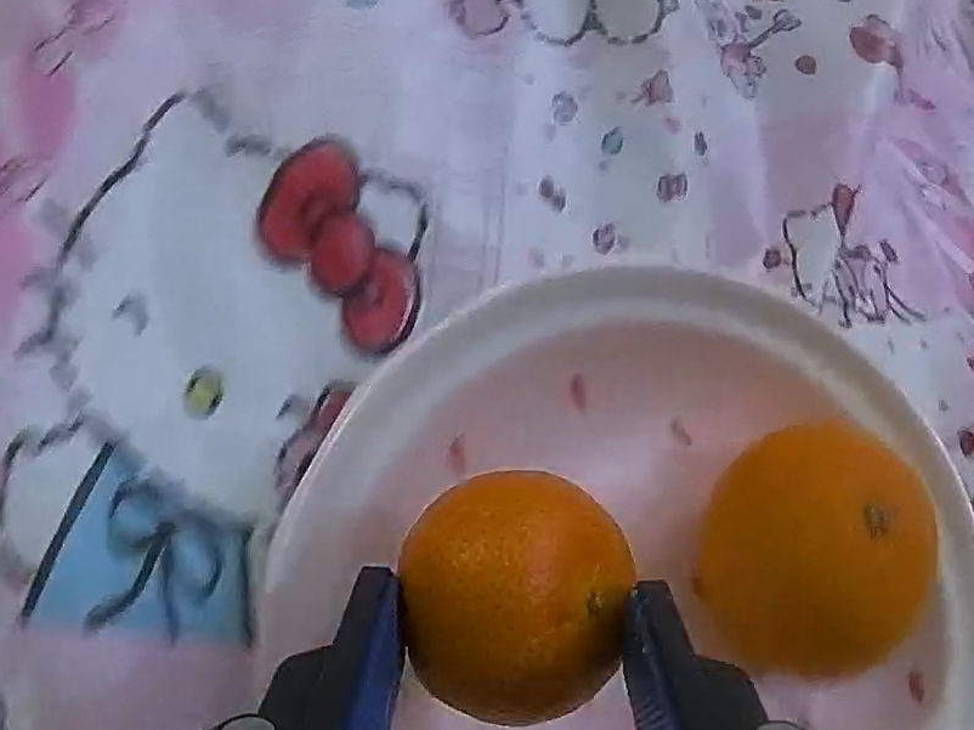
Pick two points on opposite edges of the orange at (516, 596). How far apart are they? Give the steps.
Physical size ~ 4.3 cm
Endpoints: (516, 471), (516, 724)
Size in pixels = 724 - 471 = 253 px
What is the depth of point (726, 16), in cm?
25.2
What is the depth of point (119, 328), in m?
0.15
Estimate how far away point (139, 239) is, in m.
0.16
